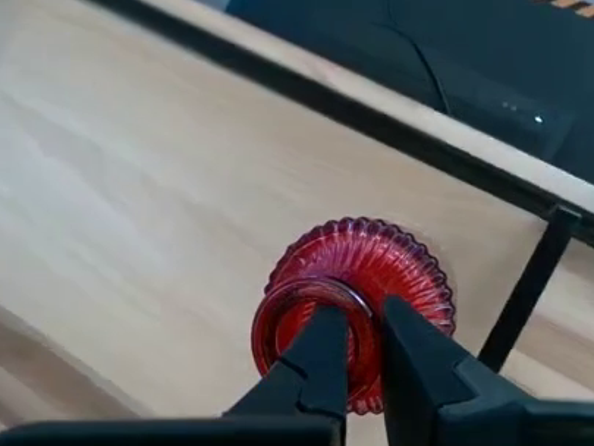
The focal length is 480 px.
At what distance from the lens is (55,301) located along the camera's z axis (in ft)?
0.98

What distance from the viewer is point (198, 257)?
0.911 ft

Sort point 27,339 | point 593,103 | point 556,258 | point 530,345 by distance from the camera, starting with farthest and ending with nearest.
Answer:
point 593,103, point 27,339, point 530,345, point 556,258

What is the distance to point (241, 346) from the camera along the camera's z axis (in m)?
0.26

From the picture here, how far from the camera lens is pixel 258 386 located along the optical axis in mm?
65

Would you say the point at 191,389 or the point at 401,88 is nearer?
the point at 191,389

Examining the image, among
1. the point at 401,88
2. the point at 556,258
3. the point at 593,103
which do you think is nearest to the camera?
the point at 556,258

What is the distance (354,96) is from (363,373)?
0.35 meters

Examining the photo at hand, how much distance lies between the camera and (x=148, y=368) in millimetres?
276

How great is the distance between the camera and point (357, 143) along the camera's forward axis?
0.861ft

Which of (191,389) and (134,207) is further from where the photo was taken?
(134,207)

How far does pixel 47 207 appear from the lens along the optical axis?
0.31m

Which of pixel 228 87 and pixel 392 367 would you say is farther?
pixel 228 87

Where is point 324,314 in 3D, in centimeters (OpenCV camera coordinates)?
(0.6, 1.8, 9.3)

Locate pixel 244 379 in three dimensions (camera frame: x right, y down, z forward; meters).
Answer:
(-0.029, 0.086, 0.261)

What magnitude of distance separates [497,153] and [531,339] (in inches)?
5.84

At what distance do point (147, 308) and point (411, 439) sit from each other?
238 millimetres

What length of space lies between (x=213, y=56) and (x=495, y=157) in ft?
0.90

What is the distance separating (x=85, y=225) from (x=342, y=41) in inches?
26.43

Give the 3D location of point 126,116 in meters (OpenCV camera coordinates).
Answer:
(-0.106, -0.066, 0.302)

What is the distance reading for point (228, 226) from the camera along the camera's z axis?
0.28 m

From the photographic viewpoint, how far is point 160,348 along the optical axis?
276 mm

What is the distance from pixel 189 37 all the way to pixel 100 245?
0.26 meters
